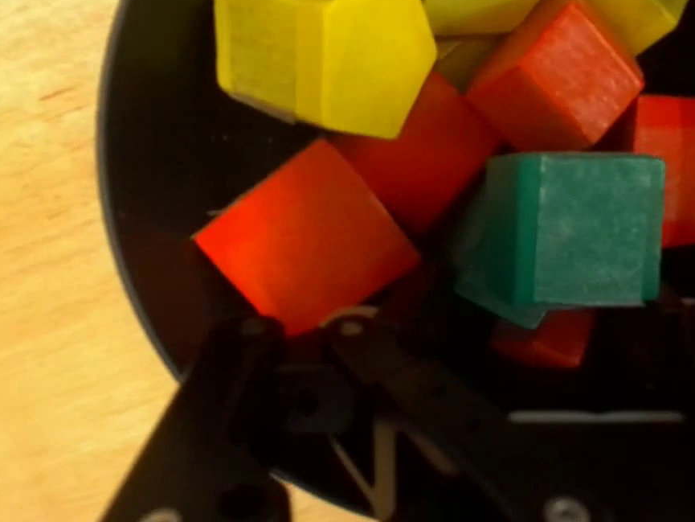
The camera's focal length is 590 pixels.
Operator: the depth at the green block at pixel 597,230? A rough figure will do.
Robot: about 5 inches
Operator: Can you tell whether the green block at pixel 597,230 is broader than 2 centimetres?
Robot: yes
